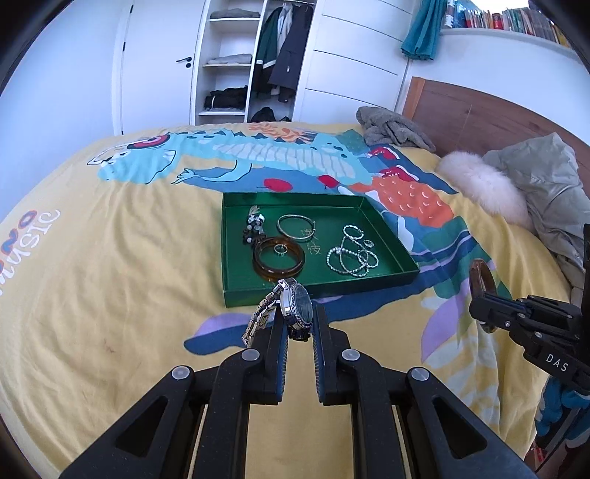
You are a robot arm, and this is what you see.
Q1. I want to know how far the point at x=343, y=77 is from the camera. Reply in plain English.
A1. Depth: 119.1 cm.

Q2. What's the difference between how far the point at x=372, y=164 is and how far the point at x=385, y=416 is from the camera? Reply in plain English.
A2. Roughly 66.8 cm.

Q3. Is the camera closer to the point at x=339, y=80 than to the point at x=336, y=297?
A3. No.

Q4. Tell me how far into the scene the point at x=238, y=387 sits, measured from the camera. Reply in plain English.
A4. Around 6.1 cm.

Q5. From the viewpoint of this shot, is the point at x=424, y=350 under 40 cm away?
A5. Yes.

